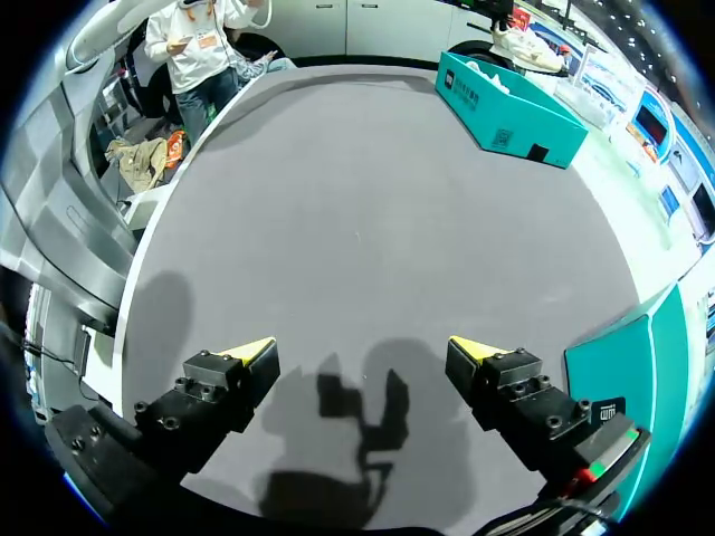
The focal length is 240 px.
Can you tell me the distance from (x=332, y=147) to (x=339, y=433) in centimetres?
41.4

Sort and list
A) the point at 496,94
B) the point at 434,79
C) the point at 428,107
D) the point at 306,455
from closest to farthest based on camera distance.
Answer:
1. the point at 306,455
2. the point at 496,94
3. the point at 428,107
4. the point at 434,79

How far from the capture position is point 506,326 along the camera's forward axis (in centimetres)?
23.1

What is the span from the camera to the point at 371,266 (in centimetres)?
26.8

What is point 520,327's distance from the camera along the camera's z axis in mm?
230

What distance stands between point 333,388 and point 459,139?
490mm

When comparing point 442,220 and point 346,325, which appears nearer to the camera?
point 346,325

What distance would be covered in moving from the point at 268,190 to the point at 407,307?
257mm

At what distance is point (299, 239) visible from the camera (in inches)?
11.19

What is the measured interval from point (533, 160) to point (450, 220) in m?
0.345

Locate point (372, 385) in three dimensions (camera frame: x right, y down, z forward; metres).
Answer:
(0.010, 0.123, 0.203)

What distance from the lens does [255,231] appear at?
0.290m

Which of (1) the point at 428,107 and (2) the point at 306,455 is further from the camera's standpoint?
(1) the point at 428,107

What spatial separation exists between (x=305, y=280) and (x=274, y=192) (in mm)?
155

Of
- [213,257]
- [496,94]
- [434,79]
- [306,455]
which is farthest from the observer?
[434,79]

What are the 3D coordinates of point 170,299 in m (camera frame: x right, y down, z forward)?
(-0.256, 0.057, 0.236)

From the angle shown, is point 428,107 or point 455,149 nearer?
point 455,149

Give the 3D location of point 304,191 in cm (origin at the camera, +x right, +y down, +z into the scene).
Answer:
(-8.4, -9.5, 32.7)

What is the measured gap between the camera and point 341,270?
26.5cm

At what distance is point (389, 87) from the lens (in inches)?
22.14

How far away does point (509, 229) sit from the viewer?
11.93 inches

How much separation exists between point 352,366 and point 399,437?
87 mm

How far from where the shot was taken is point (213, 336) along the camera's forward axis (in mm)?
218
